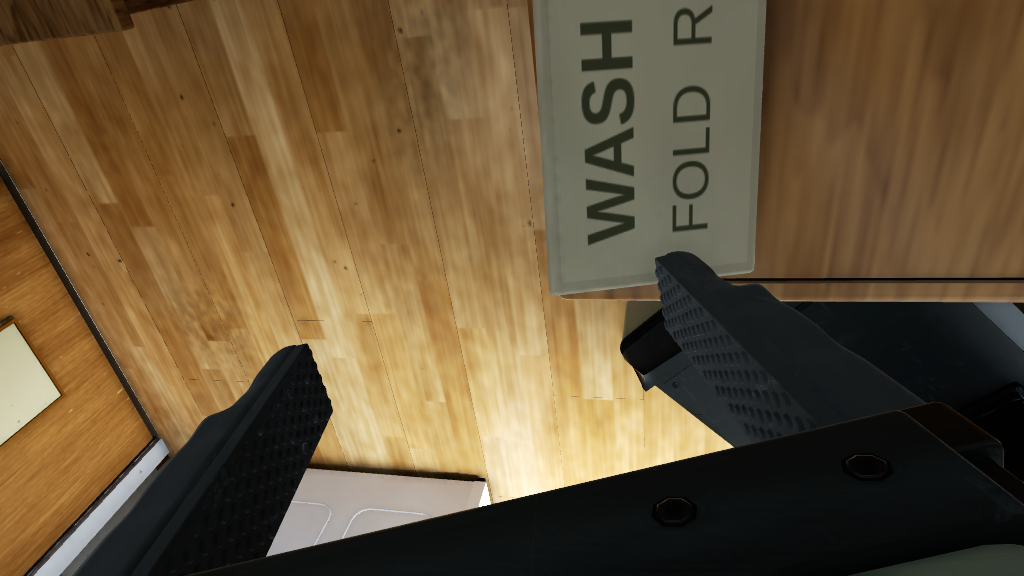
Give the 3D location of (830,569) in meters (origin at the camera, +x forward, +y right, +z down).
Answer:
(0.055, 0.029, 0.025)

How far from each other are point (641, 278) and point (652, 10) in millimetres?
87

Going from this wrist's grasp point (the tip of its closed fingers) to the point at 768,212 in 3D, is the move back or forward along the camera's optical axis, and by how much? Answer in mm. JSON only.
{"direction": "forward", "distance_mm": 81}

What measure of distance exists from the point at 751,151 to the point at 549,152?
7.0cm

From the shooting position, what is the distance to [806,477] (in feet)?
0.215

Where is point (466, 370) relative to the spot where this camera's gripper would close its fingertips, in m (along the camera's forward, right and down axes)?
(1.193, -0.095, 0.171)

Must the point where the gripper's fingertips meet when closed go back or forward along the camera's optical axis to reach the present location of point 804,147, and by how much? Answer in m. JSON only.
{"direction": "forward", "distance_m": 0.064}

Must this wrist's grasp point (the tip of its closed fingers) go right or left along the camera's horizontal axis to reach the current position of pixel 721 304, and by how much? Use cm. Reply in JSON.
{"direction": "right", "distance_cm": 5.3}

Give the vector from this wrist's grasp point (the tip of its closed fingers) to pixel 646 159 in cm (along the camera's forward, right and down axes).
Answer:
(1.9, 5.2, -5.7)

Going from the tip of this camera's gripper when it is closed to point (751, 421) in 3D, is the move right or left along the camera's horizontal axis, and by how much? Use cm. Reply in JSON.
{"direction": "right", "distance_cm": 5.5}

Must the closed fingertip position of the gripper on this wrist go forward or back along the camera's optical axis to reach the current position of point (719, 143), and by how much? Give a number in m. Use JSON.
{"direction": "forward", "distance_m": 0.021}

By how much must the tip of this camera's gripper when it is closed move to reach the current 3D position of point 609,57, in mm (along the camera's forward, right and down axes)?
(8, 37, -87)

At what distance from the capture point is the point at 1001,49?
218 mm

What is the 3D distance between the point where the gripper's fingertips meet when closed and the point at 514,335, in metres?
1.116

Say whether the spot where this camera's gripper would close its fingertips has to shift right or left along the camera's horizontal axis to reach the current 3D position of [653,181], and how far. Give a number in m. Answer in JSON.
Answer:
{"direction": "right", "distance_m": 0.054}

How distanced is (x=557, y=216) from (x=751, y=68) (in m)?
0.079

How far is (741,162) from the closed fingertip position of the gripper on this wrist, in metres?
0.105

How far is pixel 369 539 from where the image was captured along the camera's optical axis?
0.073 meters

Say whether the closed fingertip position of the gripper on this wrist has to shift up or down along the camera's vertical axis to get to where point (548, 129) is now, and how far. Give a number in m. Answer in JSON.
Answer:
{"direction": "up", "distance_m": 0.065}

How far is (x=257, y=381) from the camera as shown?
0.532ft
